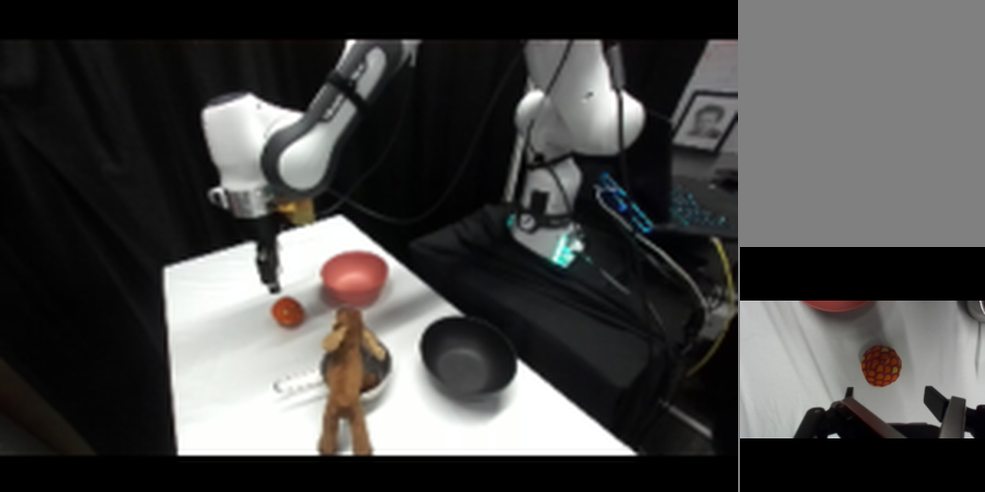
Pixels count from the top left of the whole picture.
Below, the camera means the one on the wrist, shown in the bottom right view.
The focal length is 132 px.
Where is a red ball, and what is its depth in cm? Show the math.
Position in the image: (881, 365)
Endpoints: (881, 345), (881, 386)
Span in pixels = 386 − 345 = 41 px
True span ≈ 7.0 cm
Depth = focal length × true span ÷ span in pixels = 132 × 7.0 ÷ 41 = 22.5 cm
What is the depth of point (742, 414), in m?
0.306
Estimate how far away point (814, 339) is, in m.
0.255
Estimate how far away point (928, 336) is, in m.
0.251
